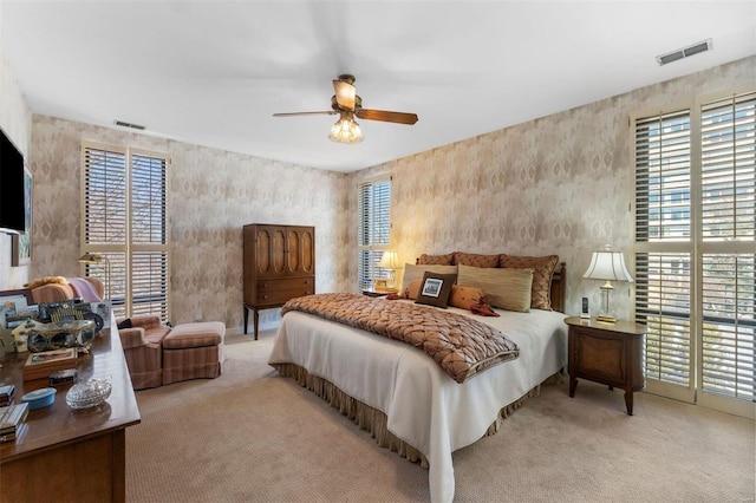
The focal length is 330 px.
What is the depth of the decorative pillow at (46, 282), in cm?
243.8
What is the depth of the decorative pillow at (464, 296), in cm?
336.9
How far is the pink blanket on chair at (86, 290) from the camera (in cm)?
293.6
